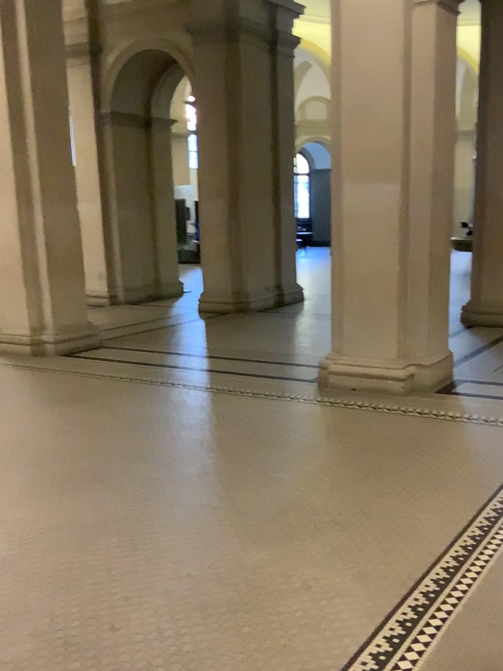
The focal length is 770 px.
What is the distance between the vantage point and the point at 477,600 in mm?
2930

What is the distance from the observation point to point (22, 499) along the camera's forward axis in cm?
413

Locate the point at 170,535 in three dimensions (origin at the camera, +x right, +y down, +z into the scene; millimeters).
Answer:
(-386, 958, 3618)

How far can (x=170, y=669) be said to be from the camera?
2529mm

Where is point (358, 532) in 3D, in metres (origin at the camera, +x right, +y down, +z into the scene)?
(0.51, 0.94, 3.60)

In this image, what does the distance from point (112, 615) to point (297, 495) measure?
1.44 meters

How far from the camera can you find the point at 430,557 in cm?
331

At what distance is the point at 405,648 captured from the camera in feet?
8.60

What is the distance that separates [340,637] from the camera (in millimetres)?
2705

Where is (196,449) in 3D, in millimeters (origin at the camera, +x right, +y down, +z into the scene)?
(-358, 736, 4918)

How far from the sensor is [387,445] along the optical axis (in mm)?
4863

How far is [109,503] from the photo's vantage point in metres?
4.05

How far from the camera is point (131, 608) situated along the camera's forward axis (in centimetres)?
294
